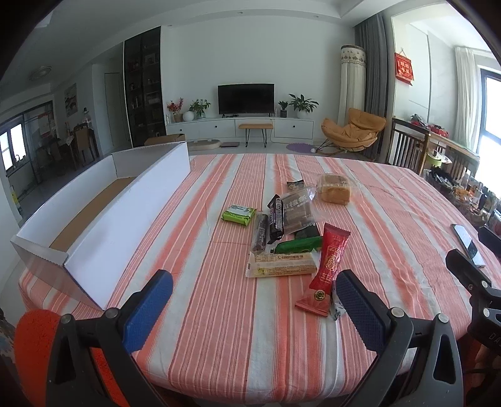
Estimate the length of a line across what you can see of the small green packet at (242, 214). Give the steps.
Real span: about 5.5 cm
Endpoints: (225, 210), (252, 217)
Span in pixels = sqrt((252 - 225)^2 + (217 - 210)^2) = 28 px
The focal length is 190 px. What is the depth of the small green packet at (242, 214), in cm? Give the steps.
Distance = focal length * real span / span in pixels = 190 * 5.5 / 28 = 37.3 cm
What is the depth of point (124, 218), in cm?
26.6
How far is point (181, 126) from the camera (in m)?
2.726
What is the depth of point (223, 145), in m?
2.675
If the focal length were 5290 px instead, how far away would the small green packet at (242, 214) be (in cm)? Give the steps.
Distance = focal length * real span / span in pixels = 5290 * 5.5 / 28 = 1039.1 cm
